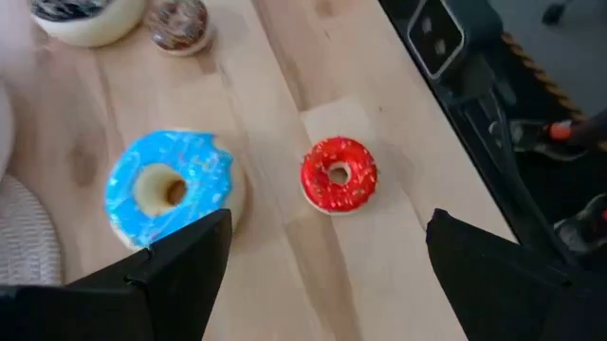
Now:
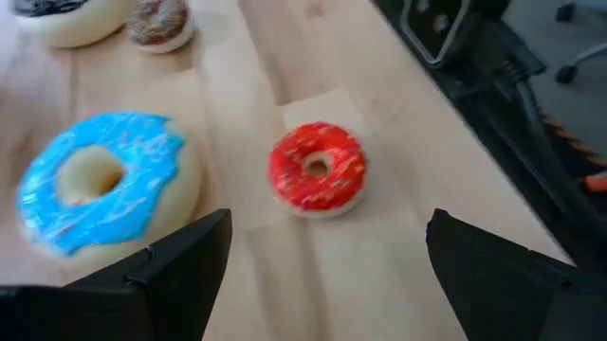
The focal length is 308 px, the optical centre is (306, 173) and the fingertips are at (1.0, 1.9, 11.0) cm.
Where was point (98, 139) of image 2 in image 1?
[160, 158]
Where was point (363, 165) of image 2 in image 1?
[375, 174]
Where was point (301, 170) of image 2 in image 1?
[328, 179]
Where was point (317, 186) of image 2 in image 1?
[341, 194]
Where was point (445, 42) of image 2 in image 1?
[443, 64]
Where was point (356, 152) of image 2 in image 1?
[370, 164]
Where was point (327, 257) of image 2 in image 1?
[346, 244]
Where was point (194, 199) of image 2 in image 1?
[242, 203]
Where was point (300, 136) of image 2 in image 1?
[325, 150]
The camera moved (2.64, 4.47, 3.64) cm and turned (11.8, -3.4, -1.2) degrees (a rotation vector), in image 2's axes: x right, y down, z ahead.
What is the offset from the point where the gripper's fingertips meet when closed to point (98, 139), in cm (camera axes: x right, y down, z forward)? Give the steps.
Same point in image 1: (160, 158)
Lens distortion: small
Corrected for the turn = (160, 158) rotated by (-11.8, 3.4, 1.2) degrees = (180, 219)
Parallax in x = 180 - 98 = 82 px
Pixels from centre = 180 - 306 = -126 px
Depth = (focal length * move right - pixels from centre * move ahead) / parallax = (308 * 2.64 - (-126) * 3.64) / 82 = (813.12 - (-458.64)) / 82 = 1271.76 / 82 = 15.5 cm
Right of the camera = (x - centre x) * depth / focal length = (98 - 306) * 15.5 / 308 = -10.5 cm
Down from the camera = (y - centre y) * depth / focal length = (139 - 173) * 15.5 / 308 = -1.7 cm
From the fingertips = (right, down, depth) - fingertips = (-10.5, -1.7, 15.5) - (1.0, 1.9, 11.0) = (-11.5, -3.6, 4.5) cm
Between the fingers? no
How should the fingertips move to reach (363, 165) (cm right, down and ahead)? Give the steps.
Same point in image 1: (375, 174)
Lens distortion: small
Corrected for the turn = (375, 174) rotated by (-11.8, 3.4, 1.2) degrees = (396, 241)
Parallax in y = 241 - 165 = 76 px
Pixels from centre = 241 - 173 = 68 px
Depth = (focal length * move down - pixels from centre * move ahead) / parallax = (308 * 4.47 - 68 * 3.64) / 76 = (1376.76 - 247.52) / 76 = 1129.24 / 76 = 14.9 cm
Right of the camera = (x - centre x) * depth / focal length = (363 - 306) * 14.9 / 308 = 2.8 cm
Down from the camera = (y - centre y) * depth / focal length = (165 - 173) * 14.9 / 308 = -0.4 cm
From the fingertips = (right, down, depth) - fingertips = (2.8, -0.4, 14.9) - (1.0, 1.9, 11.0) = (1.8, -2.3, 3.9) cm
Between the fingers? no
